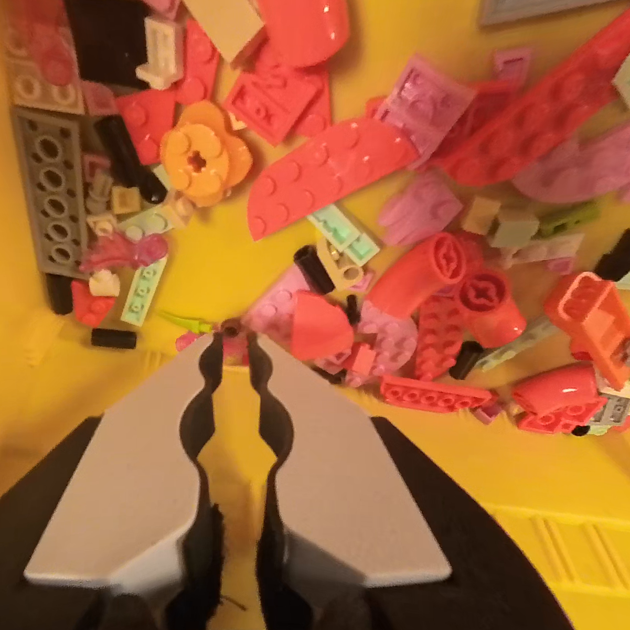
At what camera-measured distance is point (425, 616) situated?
5.7cm

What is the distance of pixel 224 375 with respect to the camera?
16.8 centimetres

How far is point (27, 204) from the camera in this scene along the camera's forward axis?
115mm

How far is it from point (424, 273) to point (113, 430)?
0.314 ft

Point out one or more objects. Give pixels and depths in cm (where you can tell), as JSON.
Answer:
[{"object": "tiny brown stud", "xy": [231, 329]}, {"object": "coral wedge", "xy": [319, 332], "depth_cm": 15.2}, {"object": "lime spike", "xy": [193, 324]}]

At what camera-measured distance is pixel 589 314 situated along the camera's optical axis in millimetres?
150

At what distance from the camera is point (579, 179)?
131 mm

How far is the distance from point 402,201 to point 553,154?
0.036 metres

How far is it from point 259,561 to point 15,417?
0.306ft

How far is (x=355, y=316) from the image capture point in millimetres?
155

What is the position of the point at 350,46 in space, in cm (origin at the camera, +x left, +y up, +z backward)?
(-0.6, 5.8, -10.8)

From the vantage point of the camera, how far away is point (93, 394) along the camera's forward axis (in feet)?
0.459

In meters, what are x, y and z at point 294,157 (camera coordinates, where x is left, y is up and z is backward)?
(0.007, 0.039, -0.117)

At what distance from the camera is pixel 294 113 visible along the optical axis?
0.356 ft
